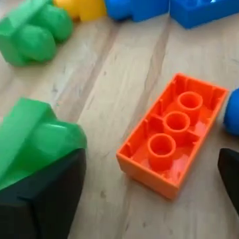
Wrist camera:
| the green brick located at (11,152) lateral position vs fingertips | 65 millimeters left |
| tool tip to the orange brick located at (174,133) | 17 millimeters |
